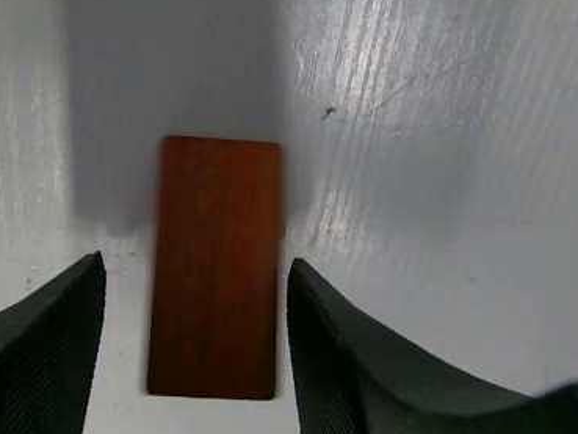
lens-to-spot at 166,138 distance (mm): 143
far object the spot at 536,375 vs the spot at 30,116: spot at 536,375
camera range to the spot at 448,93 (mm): 147
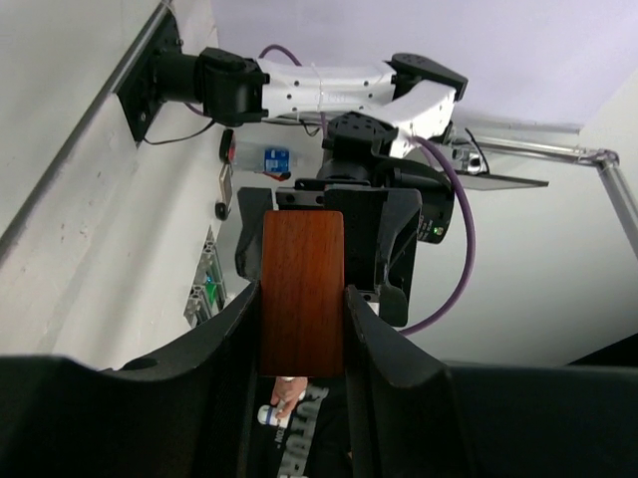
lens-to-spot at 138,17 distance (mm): 469
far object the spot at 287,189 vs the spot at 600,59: spot at 600,59
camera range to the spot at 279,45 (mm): 780
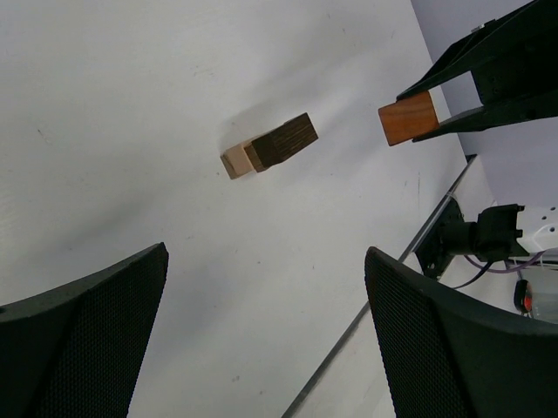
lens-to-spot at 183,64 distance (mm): 362
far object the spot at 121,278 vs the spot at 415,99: spot at 415,99
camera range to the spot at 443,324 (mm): 77
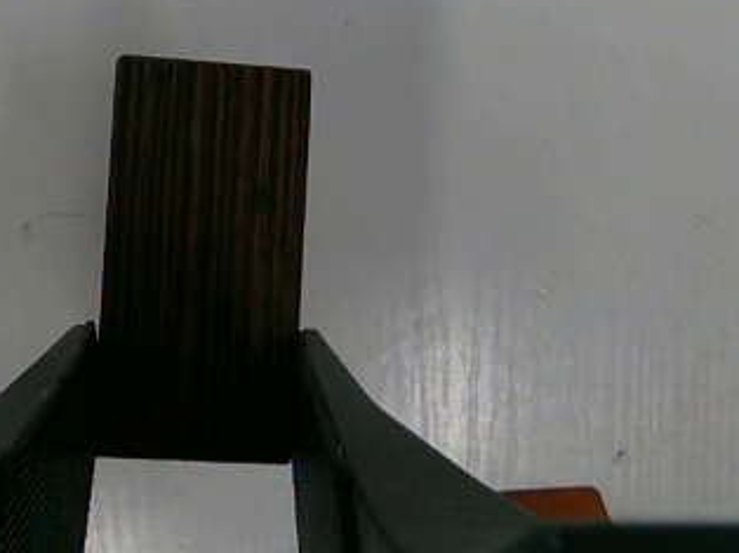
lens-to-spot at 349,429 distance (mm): 102
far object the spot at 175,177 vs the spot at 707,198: spot at 707,198
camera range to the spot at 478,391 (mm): 245
